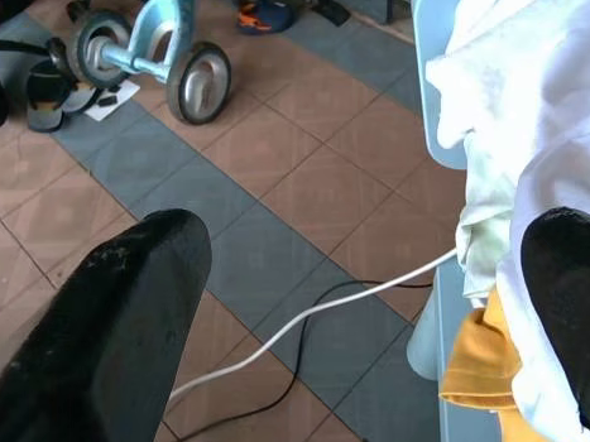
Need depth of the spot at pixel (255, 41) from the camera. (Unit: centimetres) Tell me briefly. From where the picture was taken, the spot at pixel (255, 41) is about 127.9cm away.
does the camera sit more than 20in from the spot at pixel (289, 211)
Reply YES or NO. YES.
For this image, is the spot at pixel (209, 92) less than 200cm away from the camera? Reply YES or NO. YES.
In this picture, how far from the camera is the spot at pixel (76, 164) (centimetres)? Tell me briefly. Measured from the camera, the spot at pixel (76, 164) is 116.1cm away.
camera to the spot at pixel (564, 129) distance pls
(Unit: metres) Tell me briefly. The spot at pixel (564, 129) lies at roughly 0.205m from the camera.
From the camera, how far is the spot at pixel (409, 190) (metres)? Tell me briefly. The distance from the camera to the spot at pixel (409, 190) is 1.003m.
